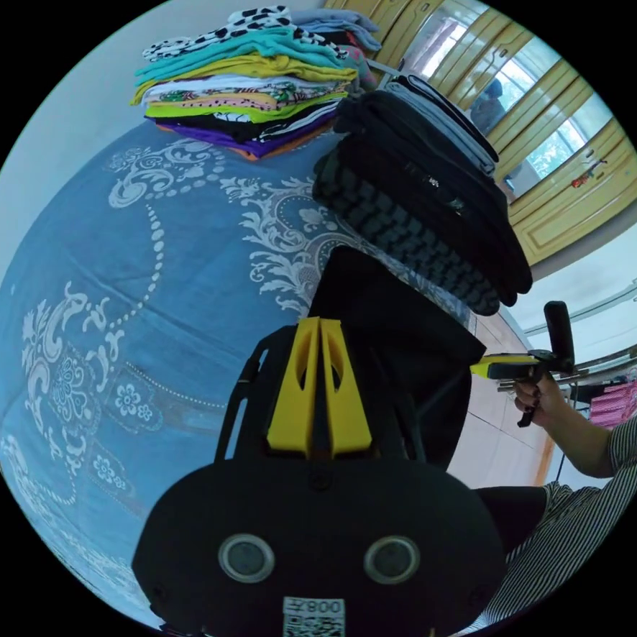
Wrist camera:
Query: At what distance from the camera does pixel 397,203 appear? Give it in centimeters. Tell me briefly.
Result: Pixel 397,203 lies at roughly 28.5 cm from the camera.
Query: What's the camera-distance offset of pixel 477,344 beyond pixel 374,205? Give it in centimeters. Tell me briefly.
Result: Along the optical axis, pixel 477,344 is offset behind pixel 374,205 by 5.2 cm.
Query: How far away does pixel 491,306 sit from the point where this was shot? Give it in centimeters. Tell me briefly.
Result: The camera sees pixel 491,306 at a depth of 36.3 cm.
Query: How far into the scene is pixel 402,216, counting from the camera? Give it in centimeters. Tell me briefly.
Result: Along the camera's viewing axis, pixel 402,216 is 29.7 cm out.
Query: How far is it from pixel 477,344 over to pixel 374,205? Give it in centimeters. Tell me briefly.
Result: Straight-line distance, pixel 477,344 to pixel 374,205: 34.6 cm.
